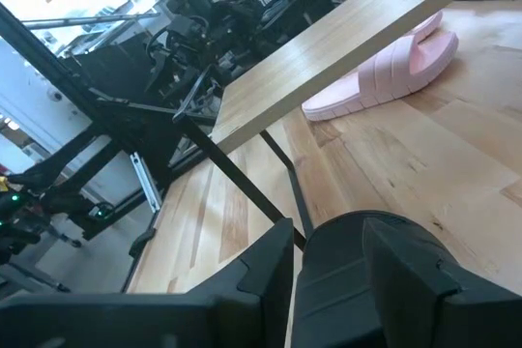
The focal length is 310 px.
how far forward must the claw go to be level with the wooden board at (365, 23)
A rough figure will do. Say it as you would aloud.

One hundred seventy-six millimetres

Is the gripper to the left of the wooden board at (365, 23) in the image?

Yes

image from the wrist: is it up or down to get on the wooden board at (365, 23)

Up

